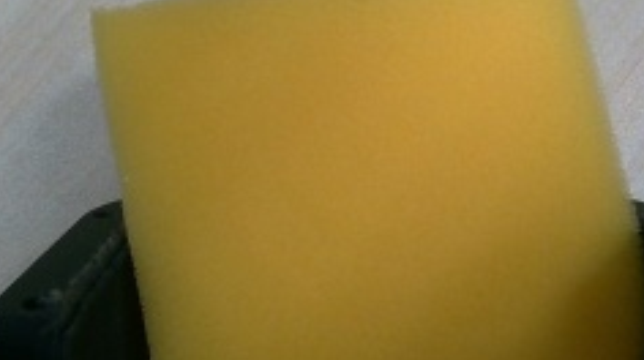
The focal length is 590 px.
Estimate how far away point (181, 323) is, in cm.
7.6
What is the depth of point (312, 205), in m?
0.08
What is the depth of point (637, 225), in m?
0.08
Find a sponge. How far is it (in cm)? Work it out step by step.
Location: (361, 203)
Opposite edges: (145, 310), (633, 222)
Size in pixels = sqrt((633 - 145)^2 + (310 - 222)^2) = 496 px
True size: about 6.8 cm
Depth = focal length * true size / size in pixels = 590 * 6.8 / 496 = 8.1 cm
